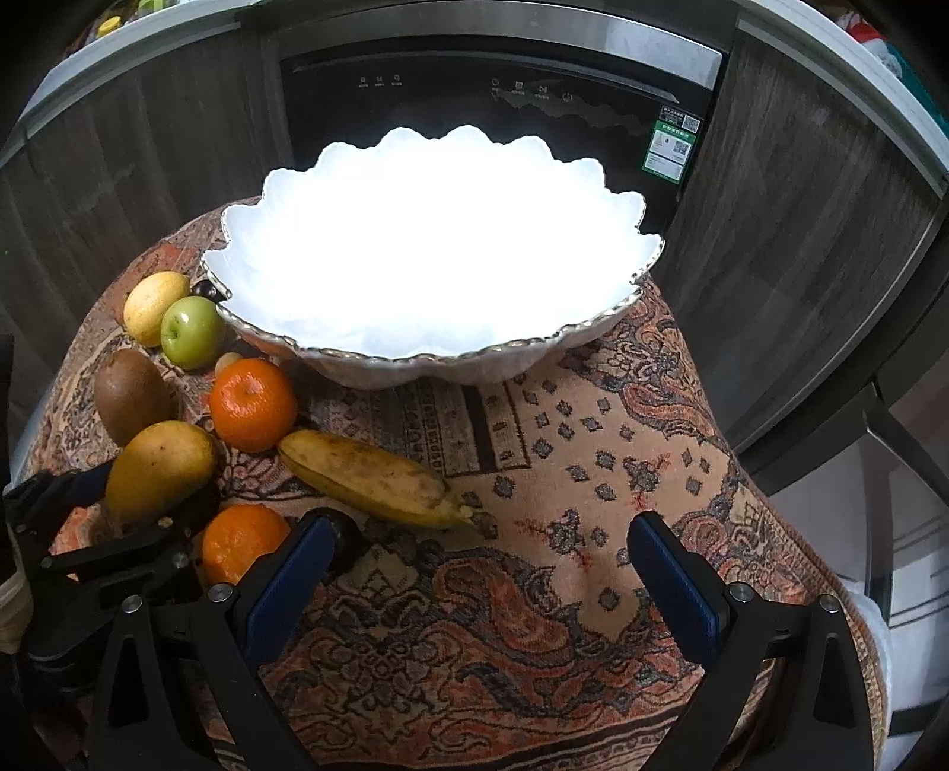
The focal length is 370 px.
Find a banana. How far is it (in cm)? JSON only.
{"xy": [367, 477], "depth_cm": 14.2}
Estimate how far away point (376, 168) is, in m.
0.264
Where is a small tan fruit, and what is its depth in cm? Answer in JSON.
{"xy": [169, 461], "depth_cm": 13.2}
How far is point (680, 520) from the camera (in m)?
0.158
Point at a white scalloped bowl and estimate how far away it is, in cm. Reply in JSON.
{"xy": [459, 258], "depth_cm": 24.9}
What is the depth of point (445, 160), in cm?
27.5
